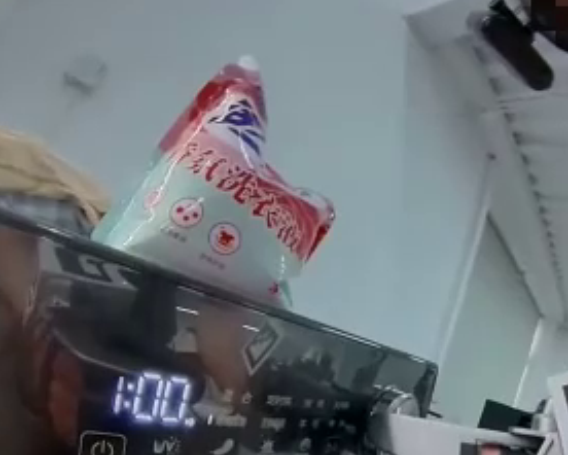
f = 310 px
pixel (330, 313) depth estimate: 1.21 m
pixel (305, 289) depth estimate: 1.15 m
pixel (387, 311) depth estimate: 1.42 m
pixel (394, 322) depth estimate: 1.45 m
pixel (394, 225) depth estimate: 1.44 m
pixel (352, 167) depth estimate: 1.29 m
